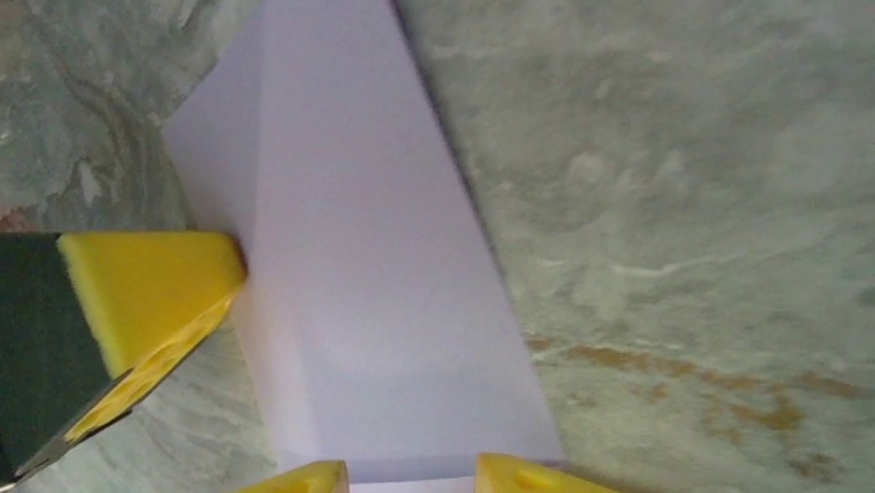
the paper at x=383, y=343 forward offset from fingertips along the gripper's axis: 3.4 centimetres
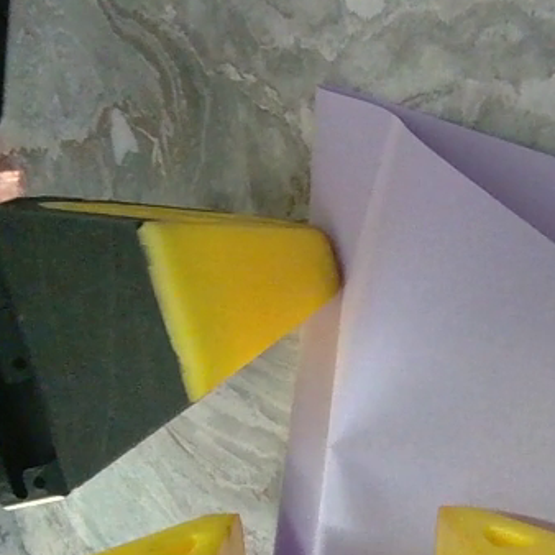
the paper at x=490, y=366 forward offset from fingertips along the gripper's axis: 1.4 centimetres
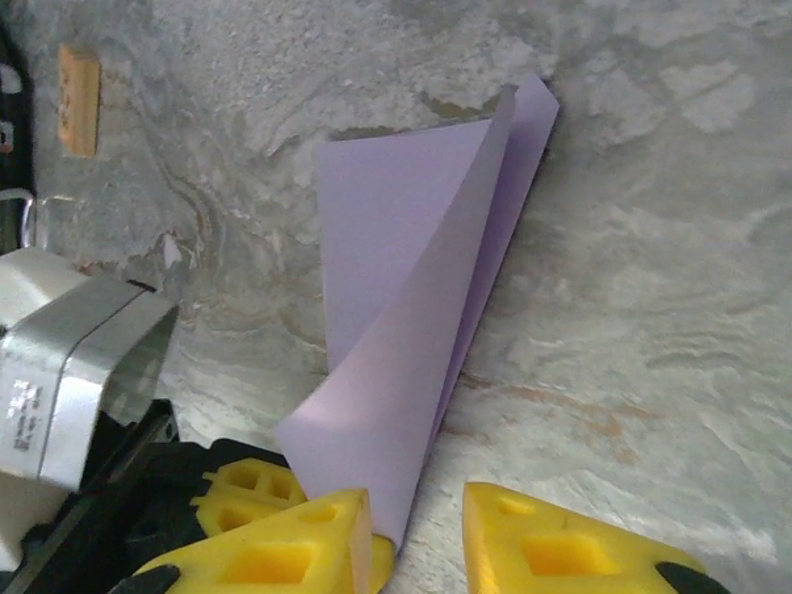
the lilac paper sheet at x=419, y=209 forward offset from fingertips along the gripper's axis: 7.6 centimetres
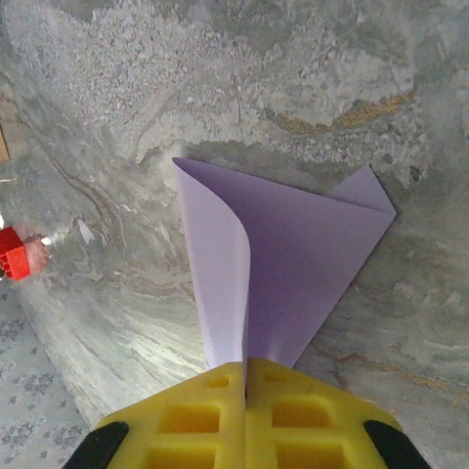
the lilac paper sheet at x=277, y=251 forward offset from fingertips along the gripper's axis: 3.5 centimetres
